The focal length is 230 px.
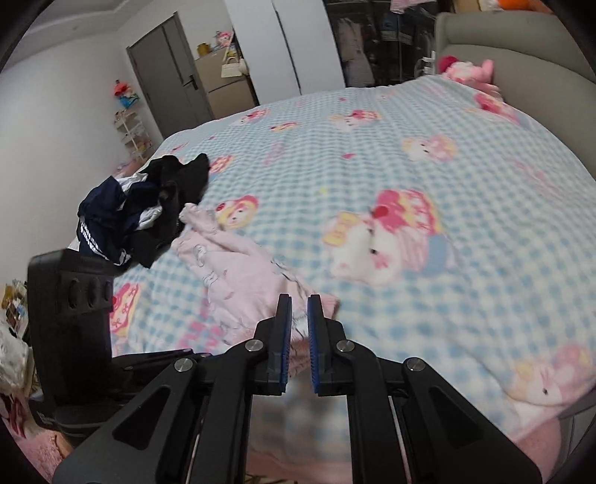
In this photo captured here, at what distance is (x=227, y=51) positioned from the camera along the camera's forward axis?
1.44m

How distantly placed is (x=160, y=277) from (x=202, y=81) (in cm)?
214.8

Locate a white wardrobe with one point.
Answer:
(283, 45)

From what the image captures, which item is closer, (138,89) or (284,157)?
(284,157)

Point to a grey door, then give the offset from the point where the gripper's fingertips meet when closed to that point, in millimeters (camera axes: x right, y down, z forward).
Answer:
[164,75], offset (-1573, -2042, 1722)

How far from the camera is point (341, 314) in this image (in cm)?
23.9

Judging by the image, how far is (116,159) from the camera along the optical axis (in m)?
1.81

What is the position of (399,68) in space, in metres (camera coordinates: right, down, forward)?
(0.874, -1.473, 1.379)

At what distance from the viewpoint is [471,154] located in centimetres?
38.0

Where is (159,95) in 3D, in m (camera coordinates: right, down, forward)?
(-1.705, -1.841, 2.042)

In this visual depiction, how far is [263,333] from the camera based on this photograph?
8.9 centimetres

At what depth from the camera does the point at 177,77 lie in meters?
1.90

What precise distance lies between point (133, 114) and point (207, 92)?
1054 mm

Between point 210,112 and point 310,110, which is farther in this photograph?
point 210,112

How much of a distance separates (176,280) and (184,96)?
274.0 centimetres

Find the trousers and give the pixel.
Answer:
(238,276)

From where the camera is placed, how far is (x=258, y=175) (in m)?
0.58

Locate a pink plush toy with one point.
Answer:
(469, 71)

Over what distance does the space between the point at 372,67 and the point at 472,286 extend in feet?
6.54

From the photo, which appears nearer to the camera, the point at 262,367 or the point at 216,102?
the point at 262,367

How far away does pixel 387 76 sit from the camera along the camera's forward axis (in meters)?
1.46
